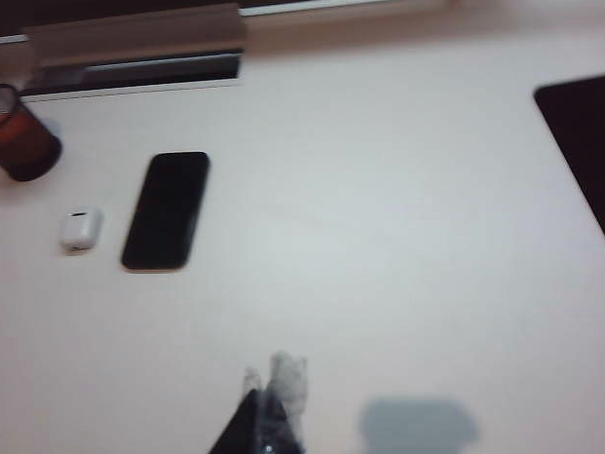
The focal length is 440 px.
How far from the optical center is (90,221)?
0.549 meters

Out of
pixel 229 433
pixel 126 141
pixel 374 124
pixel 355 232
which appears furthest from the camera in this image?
pixel 126 141

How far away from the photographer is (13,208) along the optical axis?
24.19 inches

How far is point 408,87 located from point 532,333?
1.131 ft

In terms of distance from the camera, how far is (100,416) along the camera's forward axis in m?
0.440

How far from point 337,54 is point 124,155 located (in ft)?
1.110

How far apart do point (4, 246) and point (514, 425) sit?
0.619 m

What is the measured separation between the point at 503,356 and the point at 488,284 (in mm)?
69

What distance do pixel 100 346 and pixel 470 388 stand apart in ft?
1.231

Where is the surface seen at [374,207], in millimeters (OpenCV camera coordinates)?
(82, -23, 504)

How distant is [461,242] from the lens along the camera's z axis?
1.519 ft

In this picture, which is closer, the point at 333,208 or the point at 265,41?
the point at 333,208

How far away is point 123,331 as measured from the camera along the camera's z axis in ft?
1.589

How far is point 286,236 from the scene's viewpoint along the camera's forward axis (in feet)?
1.662

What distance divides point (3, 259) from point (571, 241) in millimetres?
663

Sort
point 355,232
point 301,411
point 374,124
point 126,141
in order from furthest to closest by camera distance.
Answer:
point 126,141 → point 374,124 → point 355,232 → point 301,411

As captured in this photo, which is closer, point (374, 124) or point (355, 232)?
point (355, 232)

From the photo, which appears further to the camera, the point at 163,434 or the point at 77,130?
the point at 77,130

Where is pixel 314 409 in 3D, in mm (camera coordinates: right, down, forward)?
(11, 167, 406)

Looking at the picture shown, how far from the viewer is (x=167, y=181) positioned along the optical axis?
57.1 centimetres

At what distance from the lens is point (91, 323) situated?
498 millimetres

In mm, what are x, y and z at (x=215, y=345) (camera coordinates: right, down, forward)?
(-89, 121, 455)

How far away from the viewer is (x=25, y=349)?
0.498 m
